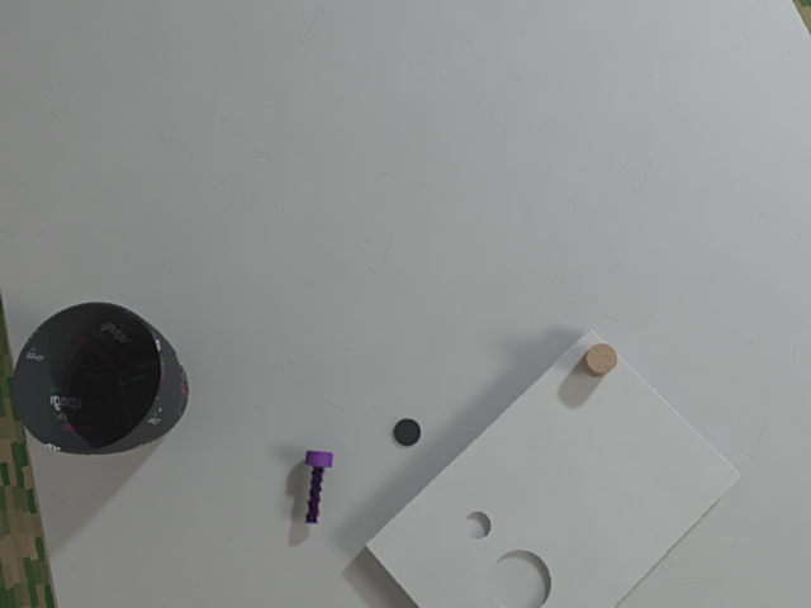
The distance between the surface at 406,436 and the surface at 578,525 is 13 cm.
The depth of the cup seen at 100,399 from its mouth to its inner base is 9 cm.
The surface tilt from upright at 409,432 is 90 deg.
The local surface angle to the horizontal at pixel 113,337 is 78 deg.
